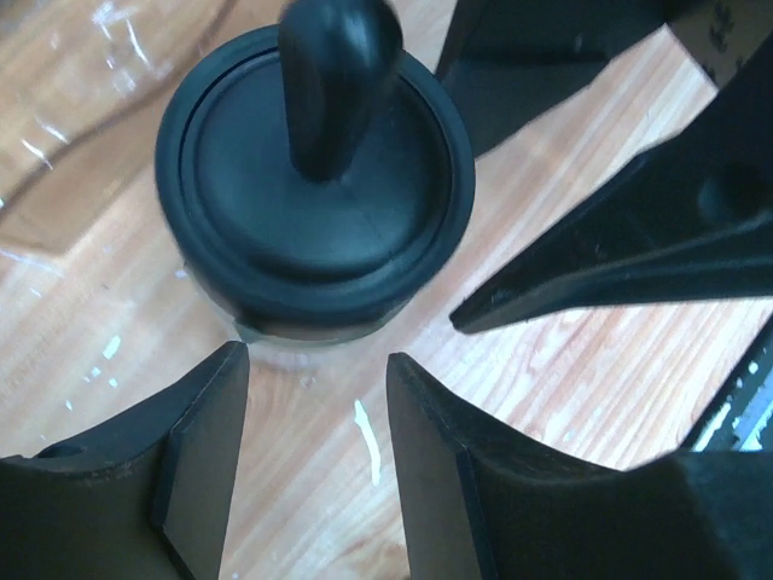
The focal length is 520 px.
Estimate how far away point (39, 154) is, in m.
0.199
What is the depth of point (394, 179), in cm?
9.6
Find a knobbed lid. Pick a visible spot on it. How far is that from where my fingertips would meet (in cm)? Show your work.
Where the fingertips would meet: at (316, 360), depth ≈ 14.9 cm
Knobbed lid: at (318, 180), depth ≈ 9.3 cm
Forward = object depth − fingertip depth = 9.3 − 14.9 = -5.6 cm
Right of the fingertips ≈ 0.1 cm
Down from the fingertips ≈ -3.9 cm
Straight-line distance = √(forward² + right² + down²) = √((-5.6)² + 0.1² + (-3.9)²) = 6.8 cm
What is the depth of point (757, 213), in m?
0.069
